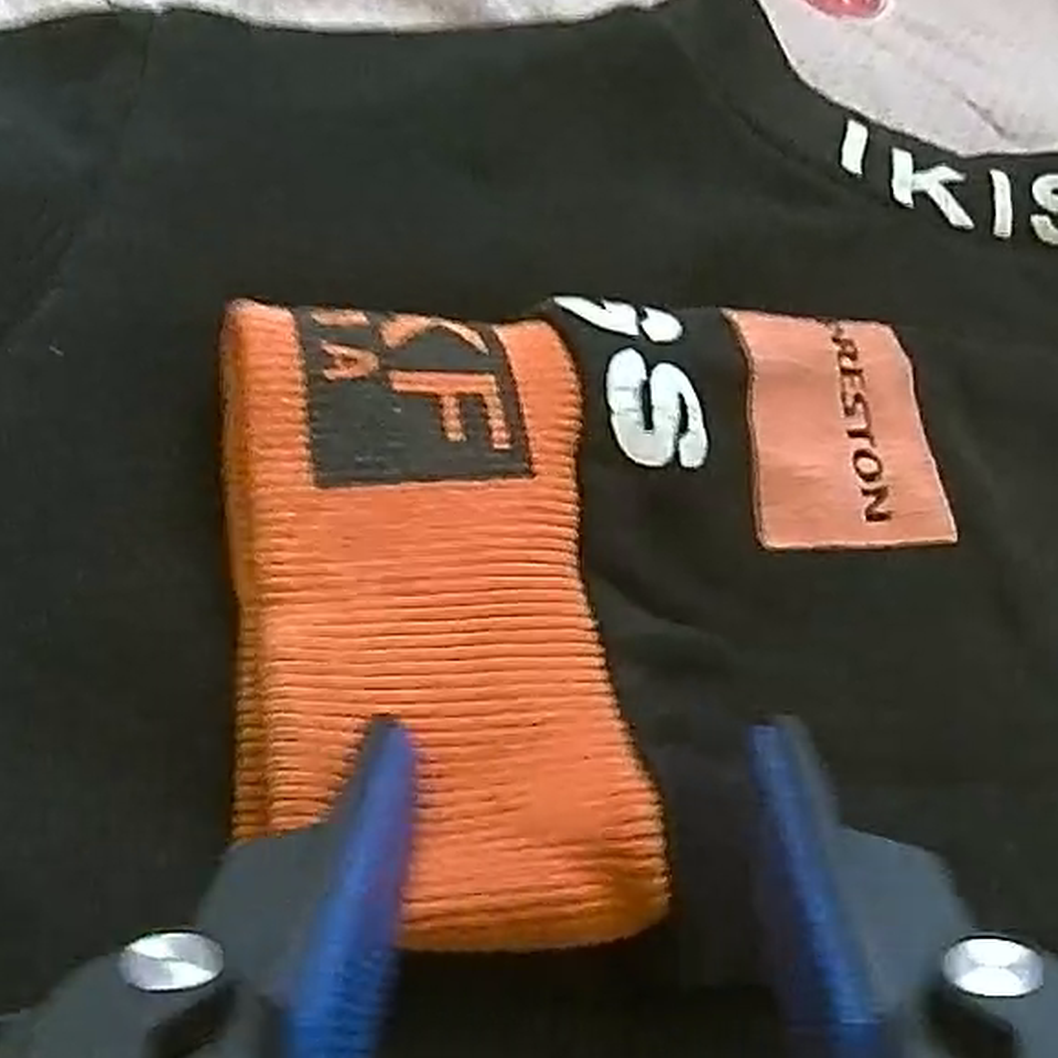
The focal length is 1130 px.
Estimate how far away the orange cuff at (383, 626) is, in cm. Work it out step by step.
Actual size ~ 4.6 cm
Opposite edges: (234, 631), (595, 620)
Apparent size = sqrt((595 - 234)**2 + (631 - 620)**2) = 361 px
Depth = focal length * actual size / apparent size = 1130 * 4.6 / 361 = 14.4 cm
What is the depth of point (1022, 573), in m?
0.193
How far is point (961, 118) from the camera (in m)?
0.290
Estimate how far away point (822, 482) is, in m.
0.188
